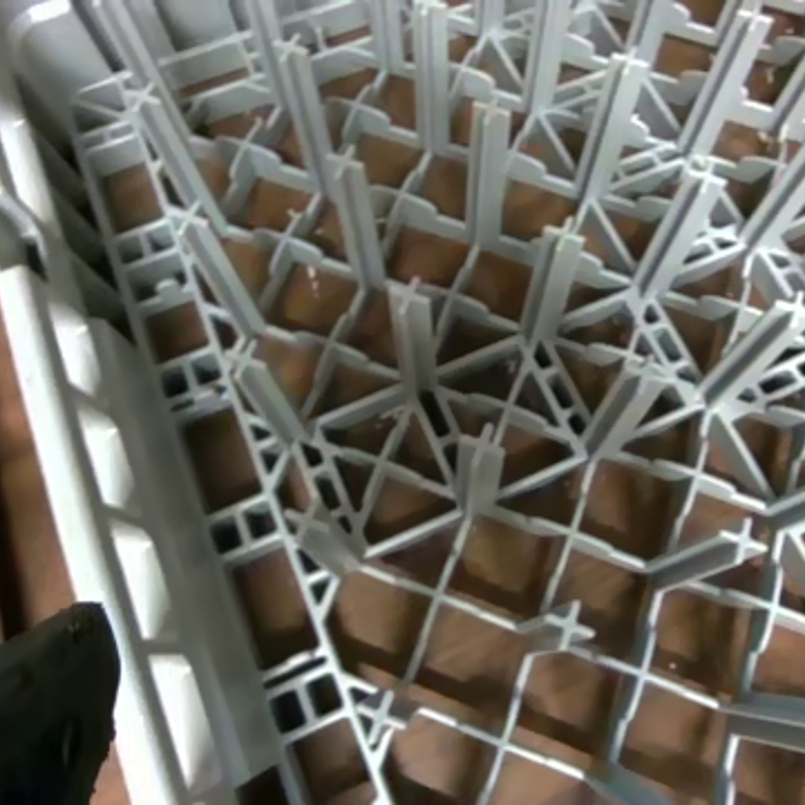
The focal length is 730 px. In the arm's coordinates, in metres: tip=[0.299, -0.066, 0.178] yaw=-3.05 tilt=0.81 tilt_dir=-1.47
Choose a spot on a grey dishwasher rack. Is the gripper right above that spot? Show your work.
Grey dishwasher rack: at (488, 403)
Going straight down, the gripper lands at: (460, 683)
Error right in the picture ~ 0.010 m
Error up in the picture ~ 0.101 m
Picture right, in the arm's axes = (cos(yaw), sin(yaw)) = (cos(-3.05), sin(-3.05)) = (-0.996, -0.091)
Picture up, in the arm's axes = (-sin(yaw), cos(yaw)) = (0.091, -0.996)
Move = error right * picture right + error up * picture up = 0.010 * (-0.996, -0.091) + 0.101 * (0.091, -0.996) = (-0.001, -0.102) m
New position = tip + move = (0.299, -0.066) + (-0.001, -0.102) = (0.298, -0.168) m
Length of the move = sqrt((-0.001)**2 + (-0.102)**2) = 0.102 m
Lined up (within 0.02 m)? 0.102 >= 0.02, so no
